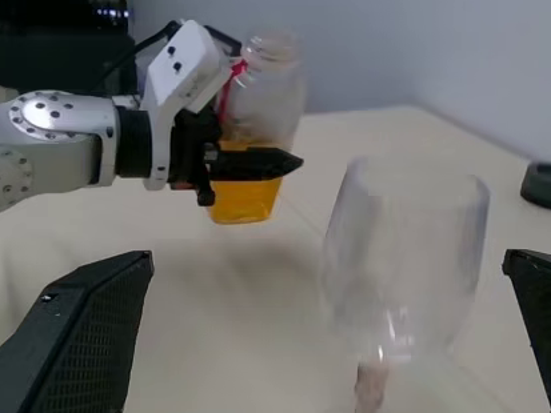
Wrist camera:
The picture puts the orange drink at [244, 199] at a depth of 39.8 centimeters.
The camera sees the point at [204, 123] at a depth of 35.5 centimeters.
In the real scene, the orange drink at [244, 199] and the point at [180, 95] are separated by 9.9 centimeters, point to point.
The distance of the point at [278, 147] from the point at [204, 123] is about 5.9 centimeters.
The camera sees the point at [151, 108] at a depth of 34.4 centimeters.
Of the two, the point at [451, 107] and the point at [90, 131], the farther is the point at [451, 107].
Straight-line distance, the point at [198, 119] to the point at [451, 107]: 59.4 centimeters.
